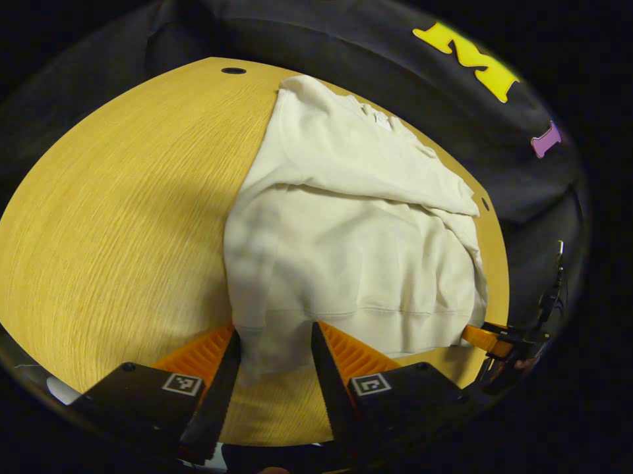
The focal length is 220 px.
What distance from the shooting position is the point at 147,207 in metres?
0.14

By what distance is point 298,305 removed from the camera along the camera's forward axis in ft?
0.52

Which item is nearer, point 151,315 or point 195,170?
point 151,315

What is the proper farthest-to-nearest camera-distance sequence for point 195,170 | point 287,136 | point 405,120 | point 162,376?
1. point 405,120
2. point 287,136
3. point 195,170
4. point 162,376

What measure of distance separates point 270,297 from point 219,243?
0.06 m

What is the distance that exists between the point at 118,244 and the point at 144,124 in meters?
0.18

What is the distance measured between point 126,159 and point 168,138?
2.21 inches

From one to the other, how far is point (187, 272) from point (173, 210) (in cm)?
6.3

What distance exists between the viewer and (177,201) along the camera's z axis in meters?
0.15

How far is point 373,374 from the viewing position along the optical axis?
7.4 centimetres

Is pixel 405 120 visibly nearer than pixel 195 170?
No

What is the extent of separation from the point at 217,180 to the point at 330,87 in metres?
0.49

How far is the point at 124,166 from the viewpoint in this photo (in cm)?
13.6

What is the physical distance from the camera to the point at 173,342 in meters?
0.11

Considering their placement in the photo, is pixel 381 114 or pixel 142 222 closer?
pixel 142 222

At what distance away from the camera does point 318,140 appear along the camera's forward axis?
0.25 meters

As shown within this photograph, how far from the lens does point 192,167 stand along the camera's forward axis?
0.17 m

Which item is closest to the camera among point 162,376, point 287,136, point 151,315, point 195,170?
point 162,376

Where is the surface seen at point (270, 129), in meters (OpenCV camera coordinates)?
(-0.052, -0.152, 0.225)

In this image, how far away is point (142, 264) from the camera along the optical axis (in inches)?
4.70

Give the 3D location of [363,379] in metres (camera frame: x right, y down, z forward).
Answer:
(0.024, 0.070, 0.071)

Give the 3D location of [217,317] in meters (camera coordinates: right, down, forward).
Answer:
(-0.072, 0.069, 0.134)

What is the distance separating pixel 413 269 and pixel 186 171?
0.888ft
